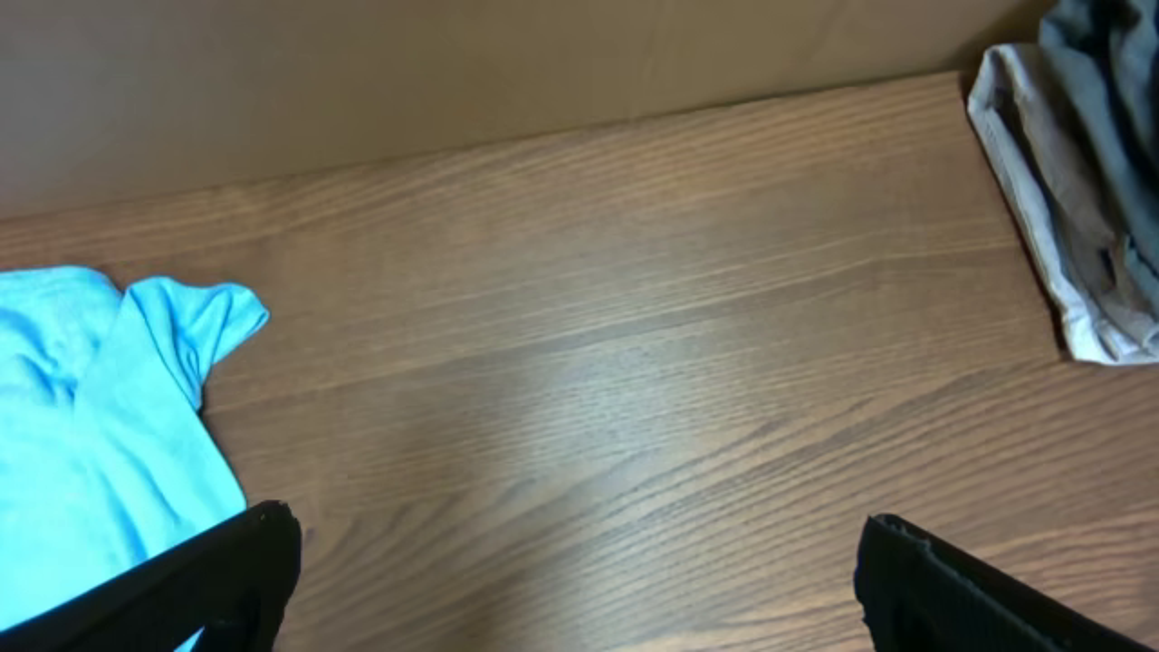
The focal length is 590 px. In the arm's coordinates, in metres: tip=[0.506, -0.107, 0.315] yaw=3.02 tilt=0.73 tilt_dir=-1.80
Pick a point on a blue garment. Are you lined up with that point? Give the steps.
Blue garment: pixel (118, 482)
Going straight down, the gripper lands at: (533, 499)
Error right in the picture ≈ -0.258 m
Error up in the picture ≈ 0.007 m
Picture right, in the arm's axes = (cos(yaw), sin(yaw)) = (cos(3.02), sin(3.02)) = (-0.993, 0.121)
Picture up, in the arm's axes = (-sin(yaw), cos(yaw)) = (-0.121, -0.993)
Move = error right · picture right + error up · picture up = -0.258 · (-0.993, 0.121) + 0.007 · (-0.121, -0.993) = (0.255, -0.038) m
New position = tip + move = (0.506, -0.107) + (0.255, -0.038) = (0.761, -0.145) m
Distance to move = √(0.255² + (-0.038)²) = 0.258 m
Lined up (within 0.02 m)? 0.258 ≥ 0.02, so no
